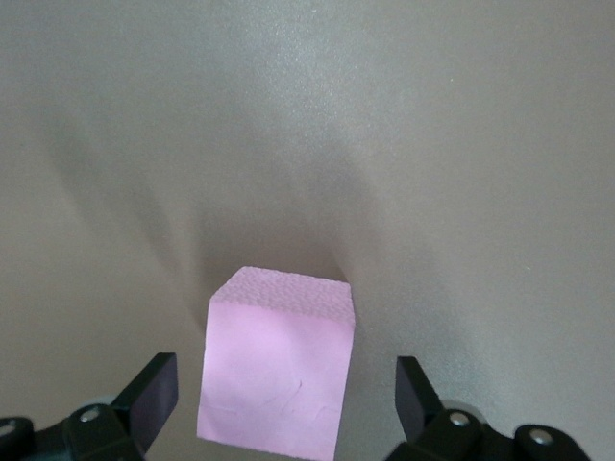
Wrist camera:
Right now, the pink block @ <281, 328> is 28 mm from the gripper tips.
